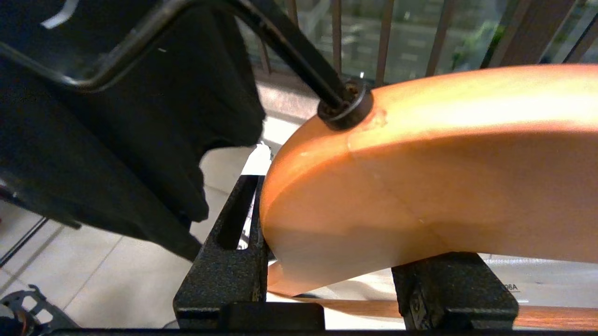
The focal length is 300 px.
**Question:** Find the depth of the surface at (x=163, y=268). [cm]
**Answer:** 103.1 cm

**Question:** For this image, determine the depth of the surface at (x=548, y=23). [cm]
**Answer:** 58.5 cm

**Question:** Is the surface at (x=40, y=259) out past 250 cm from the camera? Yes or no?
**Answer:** no

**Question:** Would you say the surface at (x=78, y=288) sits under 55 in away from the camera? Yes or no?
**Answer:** yes

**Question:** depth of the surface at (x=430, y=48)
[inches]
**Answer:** 29.3 in

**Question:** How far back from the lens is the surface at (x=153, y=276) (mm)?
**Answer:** 1020 mm

